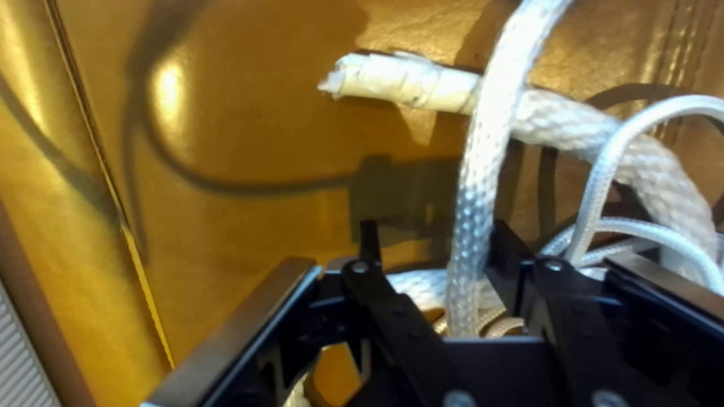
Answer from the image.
Determine whether the surface at x=48, y=142 is located at a distance greater than 7.1 cm from the camera.
Answer: Yes.
What depth would a depth sensor at the camera report for the surface at x=242, y=290 (centimetres)? A rough figure will do. Number only.
Answer: 20
Is it more than 30 cm from the camera to the surface at x=191, y=39?
Answer: No.
For the surface at x=276, y=46 and the surface at x=218, y=383, how much farther from the camera is the first (centimetres)? A rough figure will do. Number only.
Answer: 7
